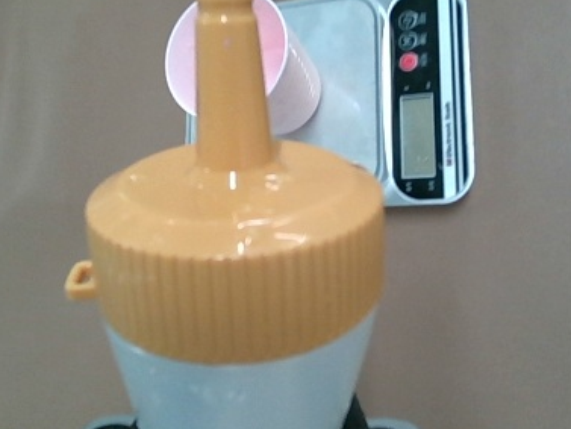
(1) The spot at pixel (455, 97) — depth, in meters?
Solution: 0.368 m
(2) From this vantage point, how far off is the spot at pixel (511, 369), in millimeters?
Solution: 362 mm
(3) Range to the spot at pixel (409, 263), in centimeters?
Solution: 39.2 cm
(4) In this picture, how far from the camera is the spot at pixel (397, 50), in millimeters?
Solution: 385 mm
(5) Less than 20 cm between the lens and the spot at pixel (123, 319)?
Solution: Yes
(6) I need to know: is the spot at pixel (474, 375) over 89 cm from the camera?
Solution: No
